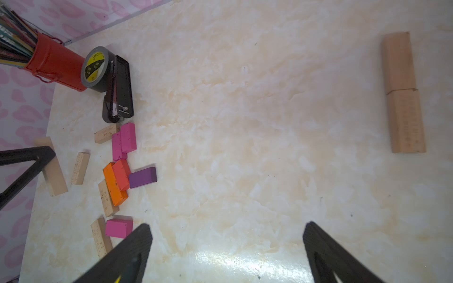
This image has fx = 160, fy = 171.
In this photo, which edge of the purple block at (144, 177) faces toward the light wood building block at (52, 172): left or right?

left

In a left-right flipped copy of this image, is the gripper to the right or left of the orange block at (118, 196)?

left

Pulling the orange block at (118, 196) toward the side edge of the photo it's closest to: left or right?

left

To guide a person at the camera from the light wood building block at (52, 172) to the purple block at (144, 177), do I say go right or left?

right

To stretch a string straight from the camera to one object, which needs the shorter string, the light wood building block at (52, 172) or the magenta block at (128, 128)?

the light wood building block

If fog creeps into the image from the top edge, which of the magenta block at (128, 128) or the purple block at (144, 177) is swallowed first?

the magenta block

